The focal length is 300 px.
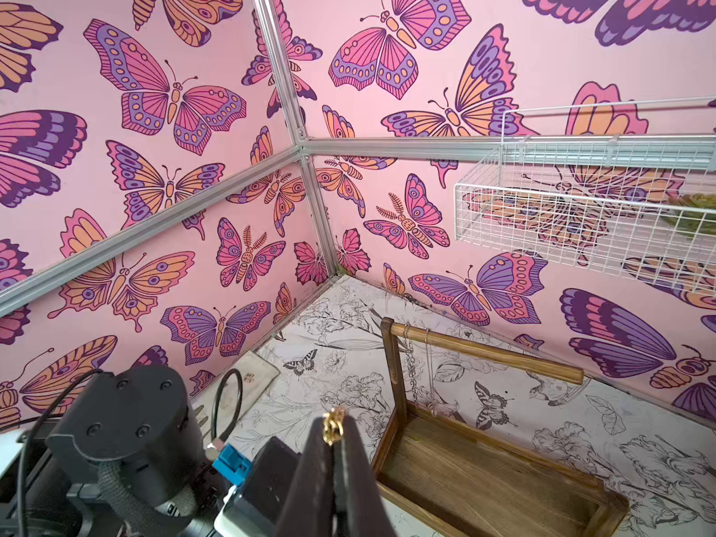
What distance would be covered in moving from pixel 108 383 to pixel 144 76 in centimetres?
60.2

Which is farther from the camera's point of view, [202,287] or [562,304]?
[202,287]

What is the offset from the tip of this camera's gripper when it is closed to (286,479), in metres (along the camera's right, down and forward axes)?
(-0.025, 0.039, 0.039)

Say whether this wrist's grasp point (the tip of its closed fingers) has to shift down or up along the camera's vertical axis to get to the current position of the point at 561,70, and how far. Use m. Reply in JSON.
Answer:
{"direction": "up", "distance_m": 0.301}

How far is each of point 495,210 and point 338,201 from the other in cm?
43.3

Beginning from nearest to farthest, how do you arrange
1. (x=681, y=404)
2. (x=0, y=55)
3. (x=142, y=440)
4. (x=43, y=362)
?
(x=142, y=440) < (x=0, y=55) < (x=43, y=362) < (x=681, y=404)

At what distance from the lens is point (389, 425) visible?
0.56 meters

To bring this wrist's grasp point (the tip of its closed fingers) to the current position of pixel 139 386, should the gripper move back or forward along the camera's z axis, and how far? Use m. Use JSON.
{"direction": "forward", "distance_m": 0.078}

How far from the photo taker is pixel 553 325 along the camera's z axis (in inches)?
25.05

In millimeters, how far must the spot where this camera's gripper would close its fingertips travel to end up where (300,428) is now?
592

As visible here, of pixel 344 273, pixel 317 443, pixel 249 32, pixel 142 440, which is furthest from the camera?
pixel 344 273

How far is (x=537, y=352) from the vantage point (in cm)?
68.0

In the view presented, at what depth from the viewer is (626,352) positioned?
1.887 feet

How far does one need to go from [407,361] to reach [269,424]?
1.068 feet

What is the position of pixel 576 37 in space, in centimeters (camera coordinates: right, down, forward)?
(27.7, -27.6, 40.8)

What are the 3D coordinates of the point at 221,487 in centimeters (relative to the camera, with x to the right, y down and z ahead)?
(-9.4, 13.9, 20.0)

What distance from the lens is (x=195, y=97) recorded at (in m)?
0.61

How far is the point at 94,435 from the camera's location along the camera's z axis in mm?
149

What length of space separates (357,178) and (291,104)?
24.5 centimetres

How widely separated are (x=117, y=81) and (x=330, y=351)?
2.223 feet

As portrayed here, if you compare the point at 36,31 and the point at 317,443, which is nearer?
the point at 317,443

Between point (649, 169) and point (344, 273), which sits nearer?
point (649, 169)

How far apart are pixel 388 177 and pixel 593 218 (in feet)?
1.27

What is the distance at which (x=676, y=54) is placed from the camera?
14.50 inches

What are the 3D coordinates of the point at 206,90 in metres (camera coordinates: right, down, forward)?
(-0.331, -0.361, 0.622)

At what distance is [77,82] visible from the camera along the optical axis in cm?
46.8

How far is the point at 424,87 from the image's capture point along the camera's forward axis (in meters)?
0.56
